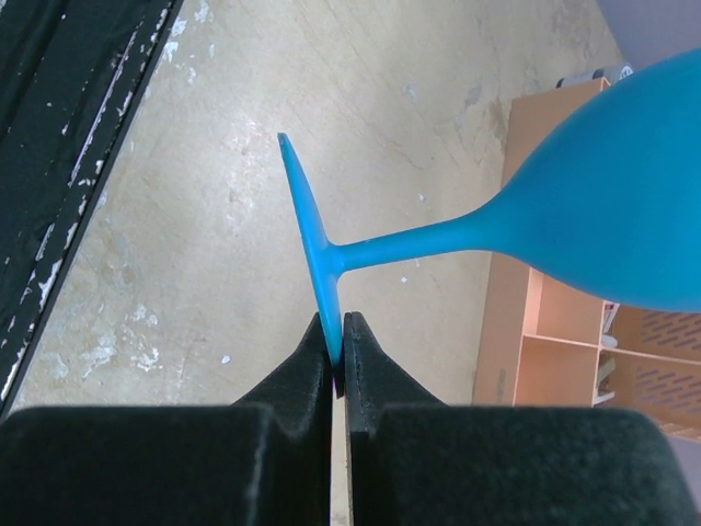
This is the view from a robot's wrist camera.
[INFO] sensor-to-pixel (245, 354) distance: 29 cm
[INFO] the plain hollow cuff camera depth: no plain hollow cuff in view
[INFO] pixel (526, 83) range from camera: 52 cm
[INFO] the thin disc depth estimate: 11 cm
